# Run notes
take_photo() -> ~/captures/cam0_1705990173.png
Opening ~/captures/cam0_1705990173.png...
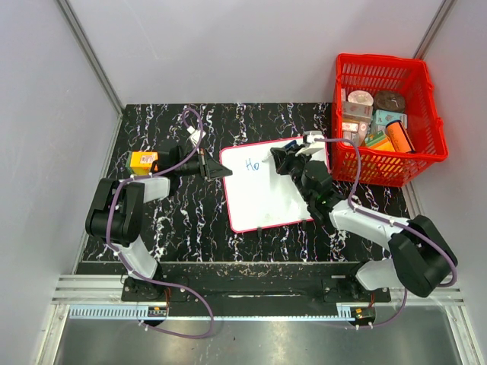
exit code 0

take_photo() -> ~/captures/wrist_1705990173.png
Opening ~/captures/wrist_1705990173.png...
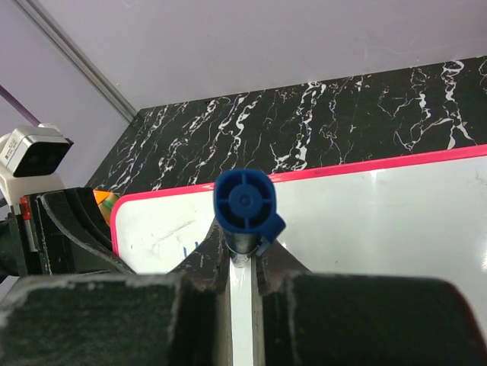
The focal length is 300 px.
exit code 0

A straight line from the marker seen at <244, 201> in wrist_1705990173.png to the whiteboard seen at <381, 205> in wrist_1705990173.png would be 0.15 meters long.
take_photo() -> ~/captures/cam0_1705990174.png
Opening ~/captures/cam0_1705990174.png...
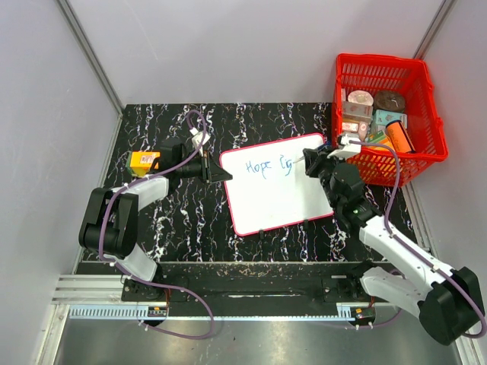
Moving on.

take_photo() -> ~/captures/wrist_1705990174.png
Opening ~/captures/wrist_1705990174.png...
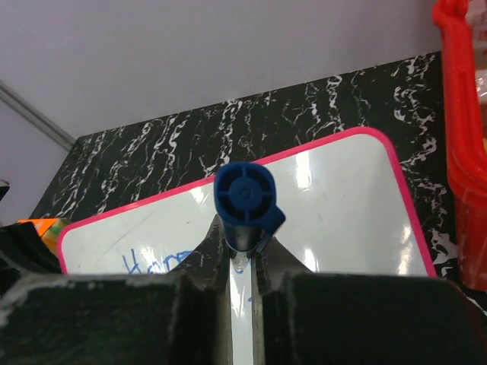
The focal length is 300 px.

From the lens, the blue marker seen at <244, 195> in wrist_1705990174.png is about 0.06 meters away.
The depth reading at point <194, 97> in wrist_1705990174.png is 0.67 meters.
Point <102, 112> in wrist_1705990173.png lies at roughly 0.77 meters from the camera.
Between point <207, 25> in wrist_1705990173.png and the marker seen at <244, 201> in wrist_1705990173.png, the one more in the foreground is the marker seen at <244, 201> in wrist_1705990173.png.
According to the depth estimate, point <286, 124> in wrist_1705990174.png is 0.55 meters from the camera.
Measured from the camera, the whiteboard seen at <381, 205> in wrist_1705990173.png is 0.18 meters away.
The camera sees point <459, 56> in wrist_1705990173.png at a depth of 0.44 meters.
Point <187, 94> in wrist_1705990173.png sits 0.72 meters from the camera.
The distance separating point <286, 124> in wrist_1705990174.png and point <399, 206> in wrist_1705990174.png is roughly 0.34 meters.
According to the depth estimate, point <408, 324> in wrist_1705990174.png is 0.03 meters from the camera.
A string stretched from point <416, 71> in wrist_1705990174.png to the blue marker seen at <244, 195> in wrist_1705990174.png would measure 0.56 meters.
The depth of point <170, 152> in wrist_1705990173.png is 0.63 meters.
